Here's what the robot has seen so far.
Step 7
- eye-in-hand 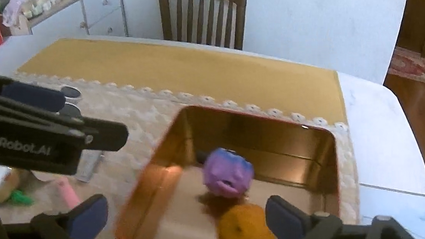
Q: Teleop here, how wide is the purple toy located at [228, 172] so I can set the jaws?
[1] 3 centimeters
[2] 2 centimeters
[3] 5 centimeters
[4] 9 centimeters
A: 3
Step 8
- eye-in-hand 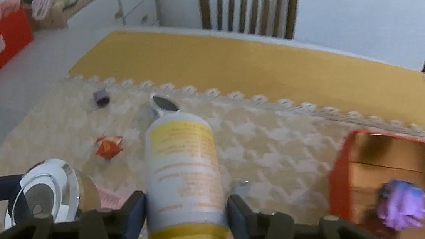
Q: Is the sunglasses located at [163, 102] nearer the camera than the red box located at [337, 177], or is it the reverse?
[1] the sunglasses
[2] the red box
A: 2
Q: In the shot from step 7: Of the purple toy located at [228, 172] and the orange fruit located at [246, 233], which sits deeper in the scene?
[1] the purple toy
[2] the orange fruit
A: 1
